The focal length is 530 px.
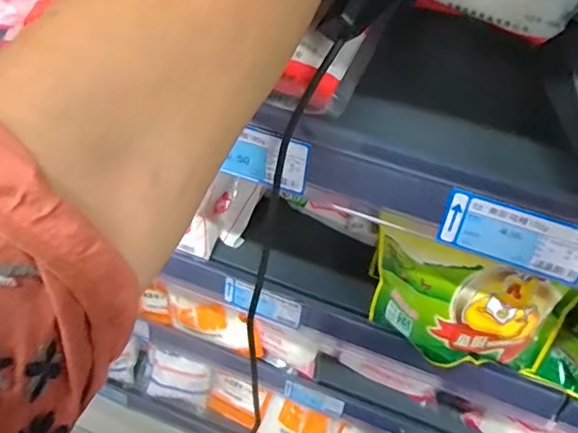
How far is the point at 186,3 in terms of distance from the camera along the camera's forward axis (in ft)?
0.65

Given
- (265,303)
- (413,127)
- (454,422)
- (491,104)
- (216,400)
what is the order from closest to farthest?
(413,127) → (491,104) → (265,303) → (454,422) → (216,400)

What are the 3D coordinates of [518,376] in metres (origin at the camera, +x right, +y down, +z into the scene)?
(0.204, 0.142, 0.459)

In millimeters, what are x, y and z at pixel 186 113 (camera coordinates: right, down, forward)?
(-39, -39, 204)

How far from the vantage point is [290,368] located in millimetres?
695

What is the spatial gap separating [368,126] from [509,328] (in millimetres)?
197

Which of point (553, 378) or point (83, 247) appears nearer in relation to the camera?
point (83, 247)

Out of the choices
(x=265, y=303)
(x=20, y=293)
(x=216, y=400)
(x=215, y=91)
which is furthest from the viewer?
(x=216, y=400)

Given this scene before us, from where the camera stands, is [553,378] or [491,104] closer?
[491,104]

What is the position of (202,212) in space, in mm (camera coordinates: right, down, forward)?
(-86, -4, 537)

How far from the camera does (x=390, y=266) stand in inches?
17.12

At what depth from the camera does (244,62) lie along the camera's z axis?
22.1 cm

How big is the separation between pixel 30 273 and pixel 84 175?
3.8cm

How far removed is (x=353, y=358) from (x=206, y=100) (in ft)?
1.78

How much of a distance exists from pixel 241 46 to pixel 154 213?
0.08 meters

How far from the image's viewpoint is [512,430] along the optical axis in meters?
0.58

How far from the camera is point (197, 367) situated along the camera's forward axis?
3.001 feet

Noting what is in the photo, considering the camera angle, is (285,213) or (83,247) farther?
(285,213)

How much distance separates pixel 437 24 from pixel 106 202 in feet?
1.00

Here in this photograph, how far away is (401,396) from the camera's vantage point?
670 mm

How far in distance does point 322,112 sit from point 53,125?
176mm

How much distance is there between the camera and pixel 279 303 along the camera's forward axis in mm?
524

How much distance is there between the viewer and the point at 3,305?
0.502 ft
